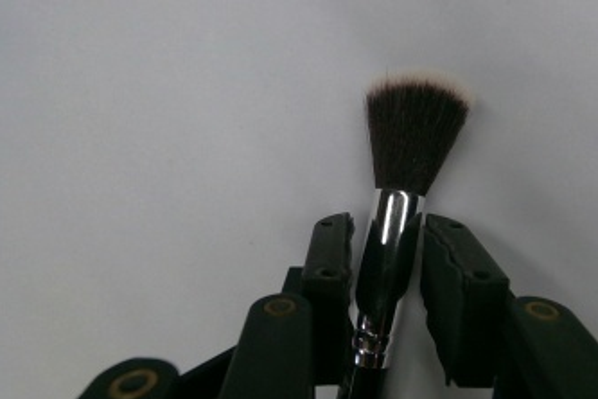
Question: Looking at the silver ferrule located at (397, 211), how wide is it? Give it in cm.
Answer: 1 cm.

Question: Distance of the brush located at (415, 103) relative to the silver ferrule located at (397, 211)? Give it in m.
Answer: 0.02 m.

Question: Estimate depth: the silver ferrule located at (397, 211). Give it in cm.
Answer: 8 cm.

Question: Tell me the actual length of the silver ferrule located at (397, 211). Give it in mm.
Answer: 39 mm.

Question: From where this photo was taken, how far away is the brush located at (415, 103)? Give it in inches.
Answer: 3 in.

